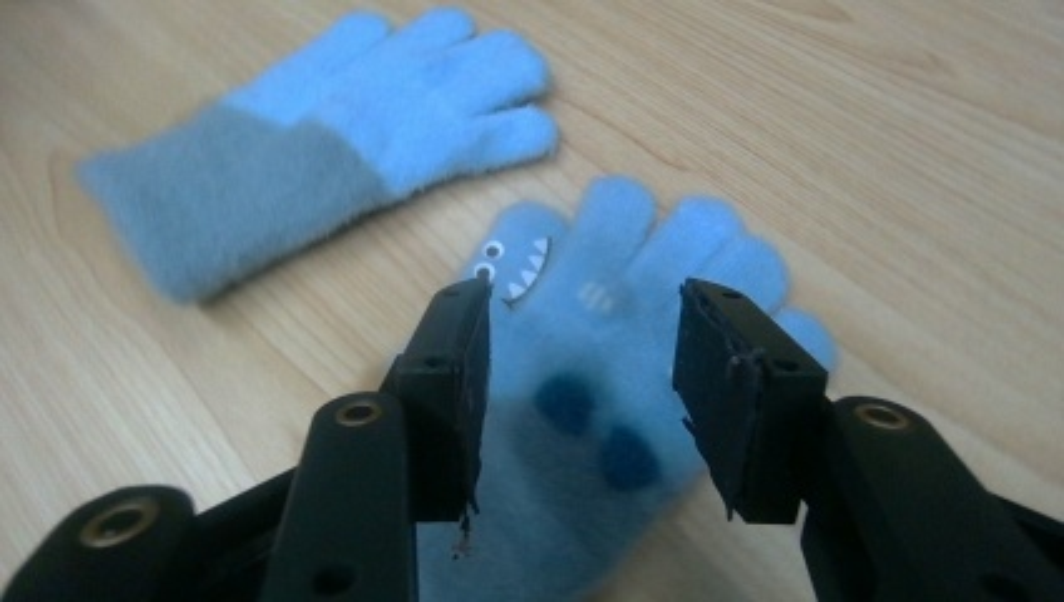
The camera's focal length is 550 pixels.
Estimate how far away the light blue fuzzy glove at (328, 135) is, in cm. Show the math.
Physical span ≈ 12.7 cm
Edges: (114, 225), (533, 49)
Span in pixels = √((533 − 114)² + (225 − 49)²) = 454 px
Depth = focal length × physical span ÷ span in pixels = 550 × 12.7 ÷ 454 = 15.4 cm
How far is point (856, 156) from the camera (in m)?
0.16
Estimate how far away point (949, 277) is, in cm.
14.5
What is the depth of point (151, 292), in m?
0.15
